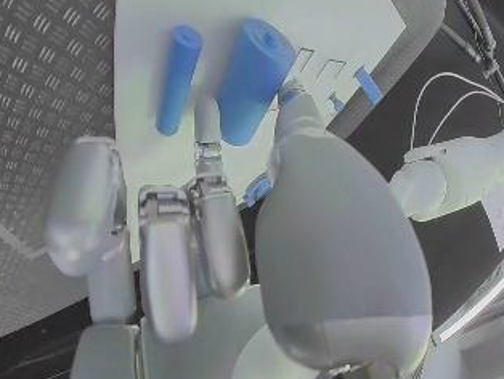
Measured along its longest side, the thinner blue rod near 177,76 is about 1.9 inches.
The estimated depth of the thick blue cylinder near 254,81 from the camera is 4.3 inches.
